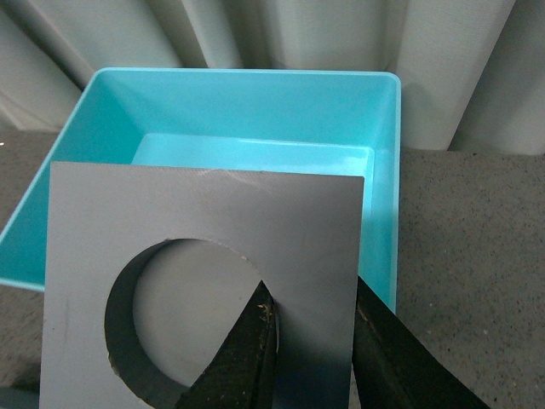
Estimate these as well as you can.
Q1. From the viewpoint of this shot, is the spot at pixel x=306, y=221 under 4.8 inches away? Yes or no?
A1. Yes

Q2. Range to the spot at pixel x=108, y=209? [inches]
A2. The camera is 3.7 inches from the spot at pixel x=108, y=209.

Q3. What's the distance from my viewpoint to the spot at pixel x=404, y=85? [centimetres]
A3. The spot at pixel x=404, y=85 sits about 33.0 centimetres away.

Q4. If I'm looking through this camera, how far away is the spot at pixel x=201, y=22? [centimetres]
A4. Depth: 30.0 centimetres.

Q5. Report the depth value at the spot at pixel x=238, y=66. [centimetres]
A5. Estimated at 35.4 centimetres.

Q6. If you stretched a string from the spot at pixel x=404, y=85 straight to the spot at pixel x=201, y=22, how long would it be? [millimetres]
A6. They're about 201 millimetres apart.

